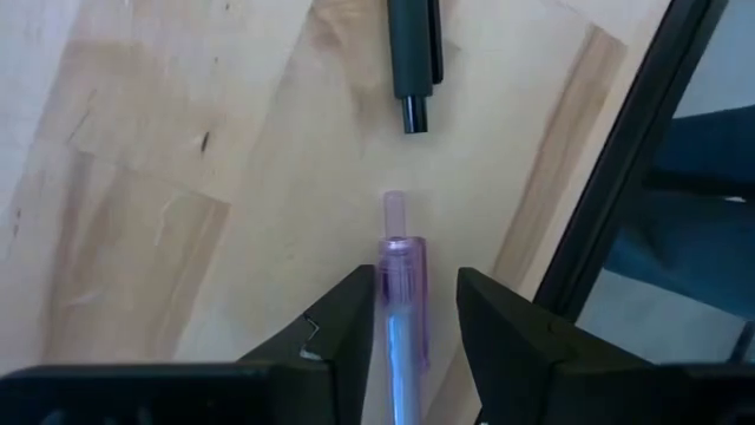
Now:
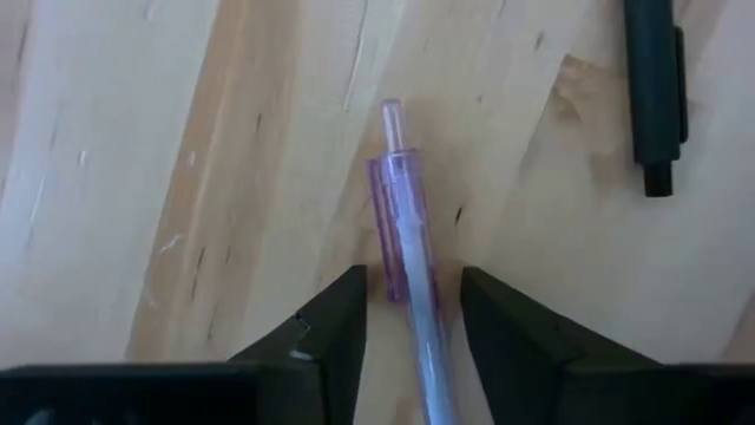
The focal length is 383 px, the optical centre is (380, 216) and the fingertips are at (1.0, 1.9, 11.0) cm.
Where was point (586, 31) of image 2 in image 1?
out of view
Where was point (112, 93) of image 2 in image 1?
out of view
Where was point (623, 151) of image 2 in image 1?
[386, 85]
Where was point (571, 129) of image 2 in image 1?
[332, 57]
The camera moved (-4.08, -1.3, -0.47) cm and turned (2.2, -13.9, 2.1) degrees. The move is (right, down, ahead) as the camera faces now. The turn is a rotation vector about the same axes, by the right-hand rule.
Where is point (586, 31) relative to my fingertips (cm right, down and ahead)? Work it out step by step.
In image 1: out of view, so can't triangulate
Depth by eye: about 9.6 cm
Right of the camera = (x - centre x) * depth / focal length = (586 - 380) * 9.6 / 383 = 5.2 cm
Down from the camera = (y - centre y) * depth / focal length = (31 - 216) * 9.6 / 383 = -4.6 cm
From the fingertips = (right, down, depth) - fingertips = (5.2, -4.6, 9.6) - (1.0, 1.9, 11.0) = (4.2, -6.5, -1.4) cm
Would the fingertips close on that exact spot? no
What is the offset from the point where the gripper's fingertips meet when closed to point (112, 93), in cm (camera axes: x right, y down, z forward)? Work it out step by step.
In image 1: out of view, so can't triangulate
Depth by eye: about 10.0 cm
Right of the camera = (x - centre x) * depth / focal length = (112 - 380) * 10.0 / 383 = -7.0 cm
Down from the camera = (y - centre y) * depth / focal length = (93 - 216) * 10.0 / 383 = -3.2 cm
From the fingertips = (right, down, depth) - fingertips = (-7.0, -3.2, 10.0) - (1.0, 1.9, 11.0) = (-8.0, -5.1, -1.0) cm
Would the fingertips close on that exact spot? no
